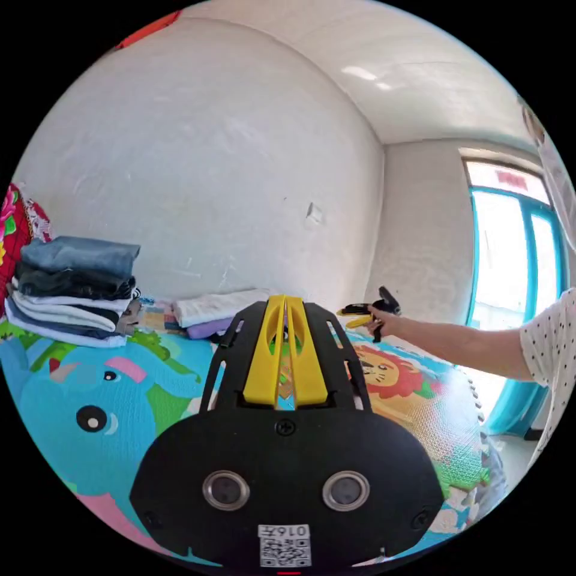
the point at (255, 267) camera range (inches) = 41.2
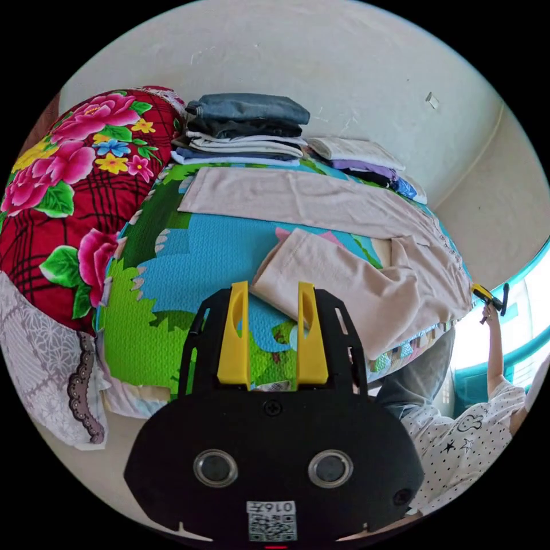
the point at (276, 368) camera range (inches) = 9.2
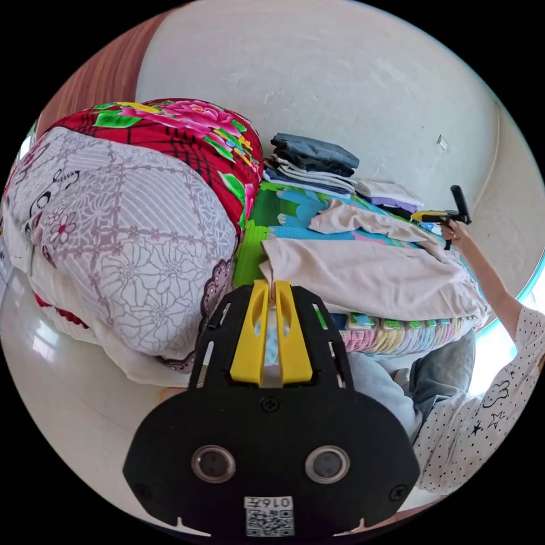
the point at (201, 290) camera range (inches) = 5.9
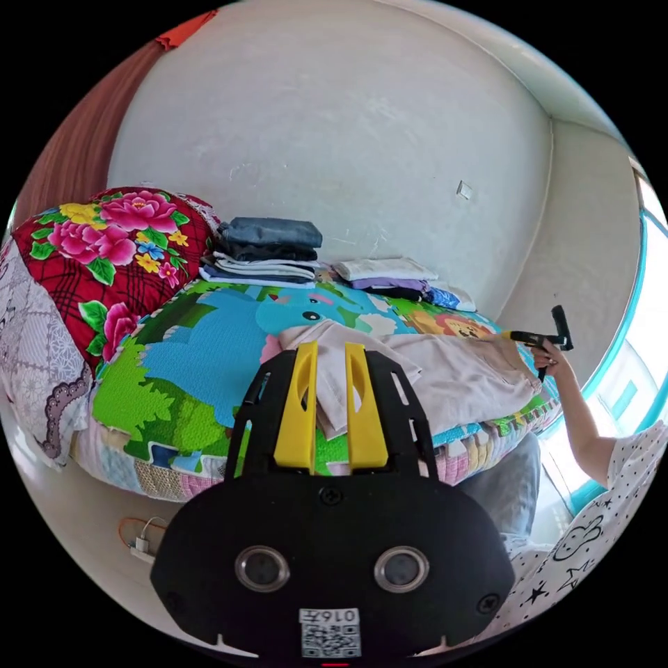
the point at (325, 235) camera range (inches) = 44.5
